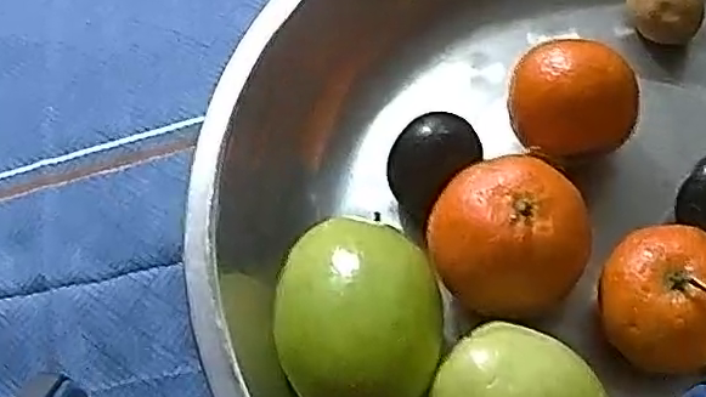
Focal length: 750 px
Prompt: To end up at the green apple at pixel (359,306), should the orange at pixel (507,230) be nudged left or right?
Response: Left.

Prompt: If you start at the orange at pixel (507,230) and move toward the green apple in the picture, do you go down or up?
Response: Down.

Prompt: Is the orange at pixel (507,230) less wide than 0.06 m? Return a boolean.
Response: True

